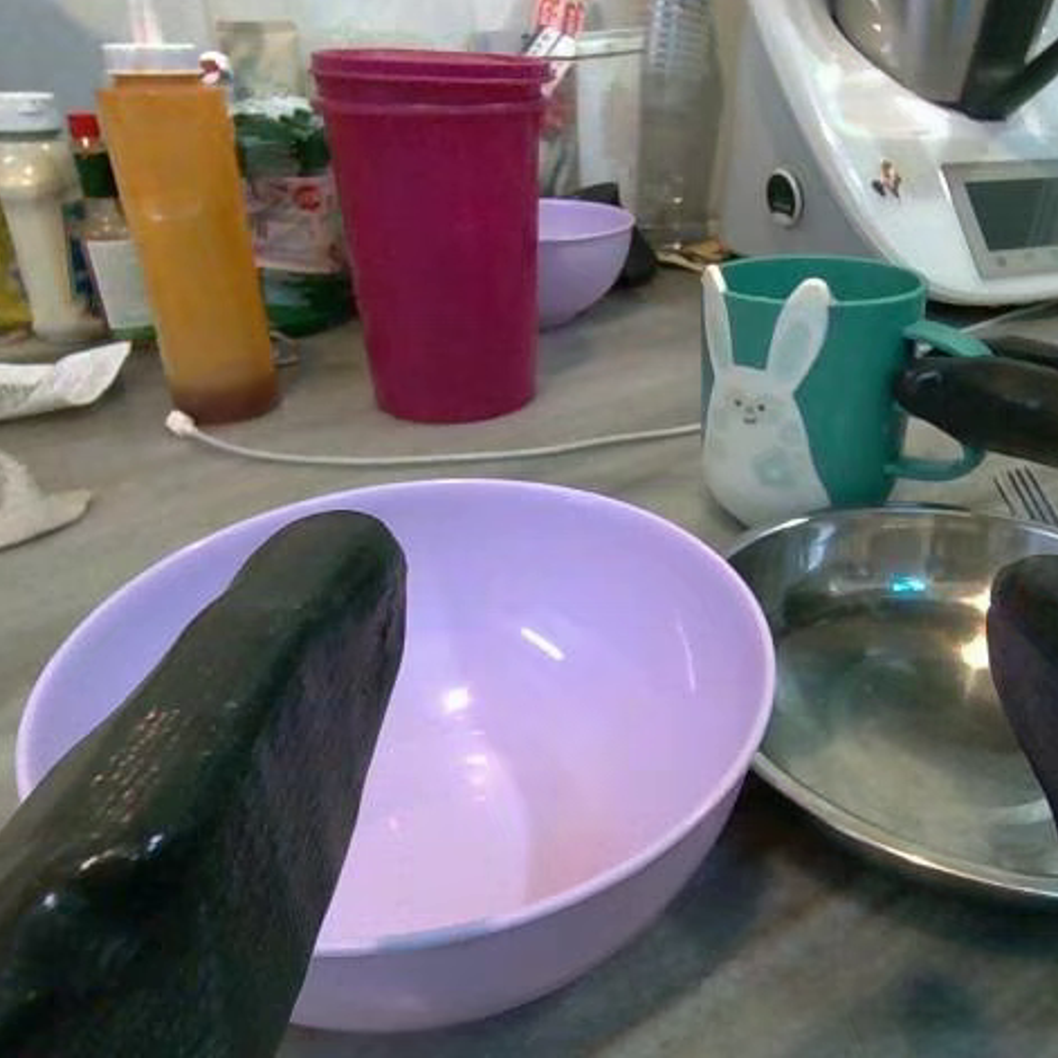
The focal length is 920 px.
(1) Which way should the camera pan to bring the orange bottle at x=167, y=120 to the centre of the view, left or right?
Solution: left
(2) Which direction, right or left, would a camera pan that heads away from the steel bowl at x=890, y=742?
Solution: left
(3) Suppose a fan blew on the orange bottle at x=167, y=120 from the side that faces the centre of the picture. Which way would it get pushed, left or right?
Solution: left
(4) To tow the steel bowl at x=890, y=742 toward the nearer side edge of the picture, do you pull it left?
Solution: no
